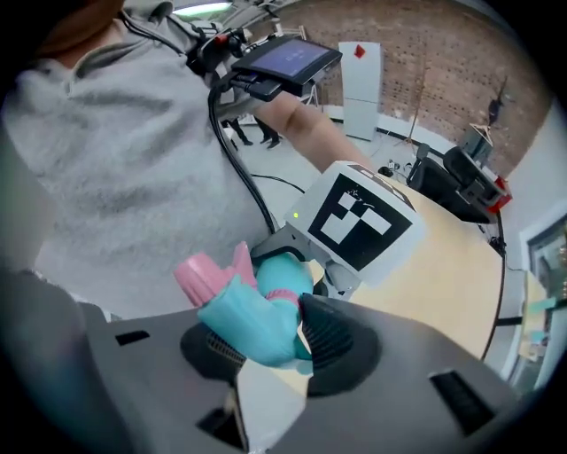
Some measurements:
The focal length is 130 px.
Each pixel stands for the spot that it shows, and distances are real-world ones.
- est. distance pixel x=394, y=312 to pixel x=396, y=165: 198 centimeters
- Euclidean pixel x=380, y=160–pixel x=355, y=114: 82 centimeters
- est. distance pixel x=307, y=172 to pixel x=335, y=113: 167 centimeters
- proximity winner pixel x=335, y=113 vs pixel x=396, y=165: Pixel x=396, y=165
